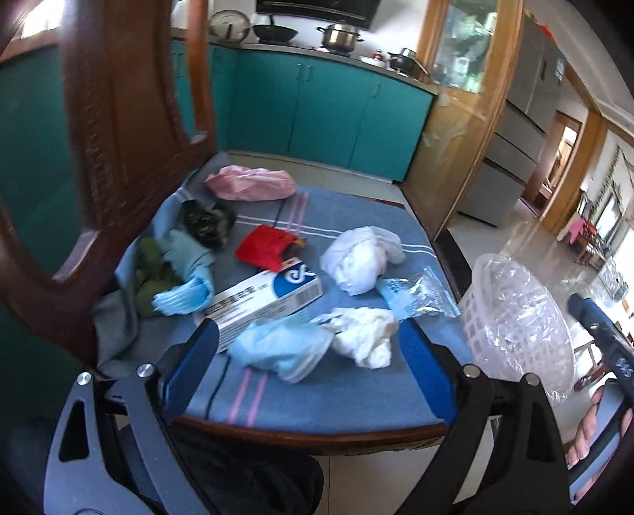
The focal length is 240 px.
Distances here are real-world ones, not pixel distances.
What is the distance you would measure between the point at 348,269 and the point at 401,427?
171 mm

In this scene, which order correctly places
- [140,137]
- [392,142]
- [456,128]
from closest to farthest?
1. [140,137]
2. [456,128]
3. [392,142]

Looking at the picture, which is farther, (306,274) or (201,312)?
(306,274)

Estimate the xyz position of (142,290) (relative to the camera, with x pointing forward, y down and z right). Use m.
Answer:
(0.203, 0.035, -0.165)

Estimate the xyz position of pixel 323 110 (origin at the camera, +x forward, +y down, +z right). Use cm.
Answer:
(132.3, -90.4, 10.7)

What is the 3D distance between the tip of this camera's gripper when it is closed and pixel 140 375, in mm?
90

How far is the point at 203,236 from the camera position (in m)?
0.27

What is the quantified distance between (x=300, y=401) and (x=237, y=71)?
63.90 inches

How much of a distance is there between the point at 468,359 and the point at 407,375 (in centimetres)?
9.2

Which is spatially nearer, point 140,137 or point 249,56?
point 140,137

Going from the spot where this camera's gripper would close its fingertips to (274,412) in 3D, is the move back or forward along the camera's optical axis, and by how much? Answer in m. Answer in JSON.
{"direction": "forward", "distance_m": 0.031}

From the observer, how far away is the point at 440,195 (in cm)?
117.0

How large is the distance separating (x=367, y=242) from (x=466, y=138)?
116.4 centimetres

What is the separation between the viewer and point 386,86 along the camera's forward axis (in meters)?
1.18

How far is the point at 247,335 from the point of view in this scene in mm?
179

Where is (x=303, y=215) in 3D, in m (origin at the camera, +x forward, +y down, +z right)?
(0.378, -0.063, -0.005)

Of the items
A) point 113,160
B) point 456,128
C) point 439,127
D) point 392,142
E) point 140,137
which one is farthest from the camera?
point 392,142

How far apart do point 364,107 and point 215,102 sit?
890mm

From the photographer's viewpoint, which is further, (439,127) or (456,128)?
(439,127)

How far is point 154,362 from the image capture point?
0.17 metres

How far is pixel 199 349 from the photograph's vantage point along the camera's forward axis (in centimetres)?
8.4

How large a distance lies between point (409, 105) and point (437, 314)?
5.003ft

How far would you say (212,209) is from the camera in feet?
0.96

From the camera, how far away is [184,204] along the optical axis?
27.7cm

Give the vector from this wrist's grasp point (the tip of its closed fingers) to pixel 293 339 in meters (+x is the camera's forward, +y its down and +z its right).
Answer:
(0.040, 0.027, -0.010)

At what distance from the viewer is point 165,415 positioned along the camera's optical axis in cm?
5.3

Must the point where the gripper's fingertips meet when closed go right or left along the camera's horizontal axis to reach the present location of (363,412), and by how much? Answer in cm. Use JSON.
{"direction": "right", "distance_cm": 4.9}
